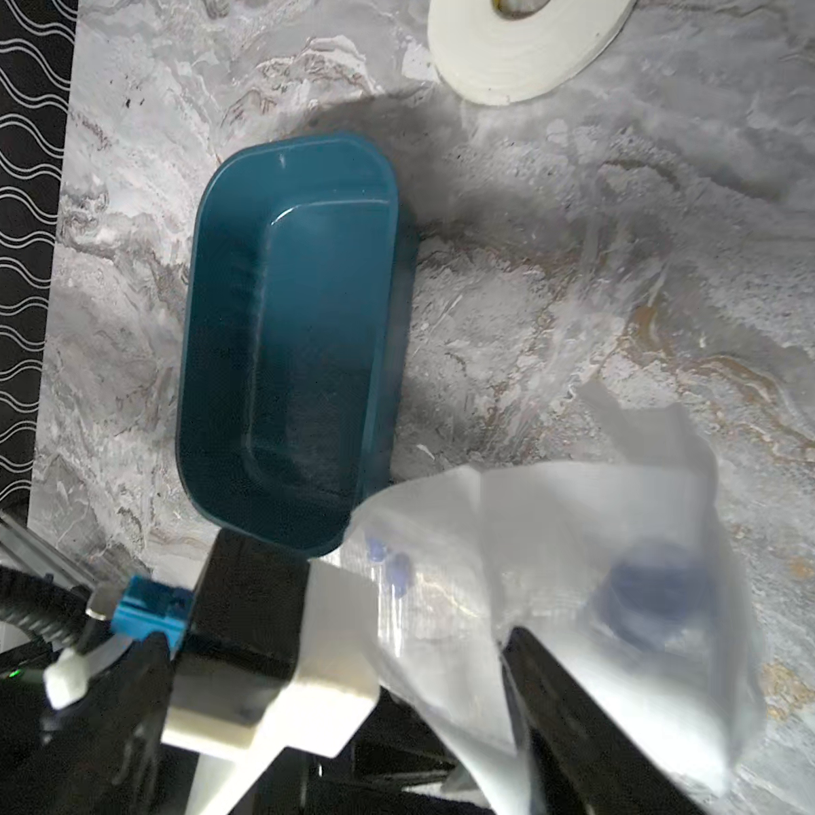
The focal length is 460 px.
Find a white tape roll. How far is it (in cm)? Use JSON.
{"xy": [503, 60], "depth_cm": 27.5}
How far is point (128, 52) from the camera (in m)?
0.487
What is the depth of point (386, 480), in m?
0.313
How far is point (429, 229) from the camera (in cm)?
30.9
